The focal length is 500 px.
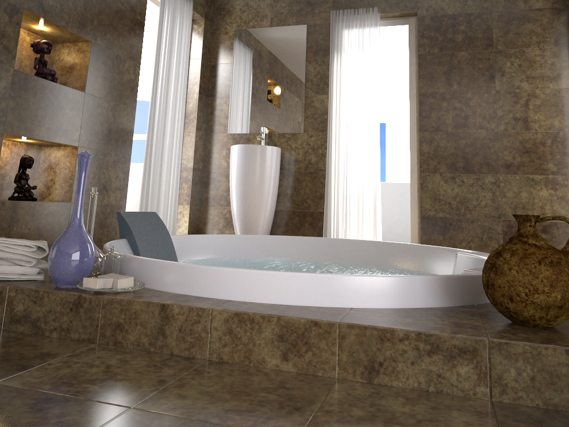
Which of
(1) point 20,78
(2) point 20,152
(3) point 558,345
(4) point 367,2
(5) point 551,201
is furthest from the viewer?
(4) point 367,2

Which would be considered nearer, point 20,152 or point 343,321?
point 343,321

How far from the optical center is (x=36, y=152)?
325cm

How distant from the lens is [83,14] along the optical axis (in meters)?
3.09

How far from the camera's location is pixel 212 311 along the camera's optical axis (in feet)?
4.51

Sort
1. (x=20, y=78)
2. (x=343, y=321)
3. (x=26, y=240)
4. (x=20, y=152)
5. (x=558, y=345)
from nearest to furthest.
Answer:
(x=558, y=345)
(x=343, y=321)
(x=26, y=240)
(x=20, y=78)
(x=20, y=152)

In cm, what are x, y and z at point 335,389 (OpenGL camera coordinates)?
(11, -38, -120)

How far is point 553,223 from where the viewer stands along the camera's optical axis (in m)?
4.02

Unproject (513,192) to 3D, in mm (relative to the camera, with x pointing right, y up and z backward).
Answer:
(1860, 172, -4094)

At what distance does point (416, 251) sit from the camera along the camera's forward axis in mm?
2881

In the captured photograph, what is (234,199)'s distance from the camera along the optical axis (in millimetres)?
4403

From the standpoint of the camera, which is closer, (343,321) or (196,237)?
(343,321)

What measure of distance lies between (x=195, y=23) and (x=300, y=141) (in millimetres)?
1610

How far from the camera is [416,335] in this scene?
1.22 m

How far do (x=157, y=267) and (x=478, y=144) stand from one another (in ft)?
11.0

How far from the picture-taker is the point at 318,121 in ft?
15.0

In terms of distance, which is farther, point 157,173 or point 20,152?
point 157,173

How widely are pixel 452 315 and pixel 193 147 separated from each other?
3677 mm

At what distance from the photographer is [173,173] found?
431 centimetres

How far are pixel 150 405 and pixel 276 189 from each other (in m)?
3.45

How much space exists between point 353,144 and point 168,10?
2004 mm

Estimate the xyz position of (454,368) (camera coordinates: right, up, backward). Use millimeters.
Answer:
(377, -332, -1200)

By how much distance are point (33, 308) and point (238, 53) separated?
12.3 feet
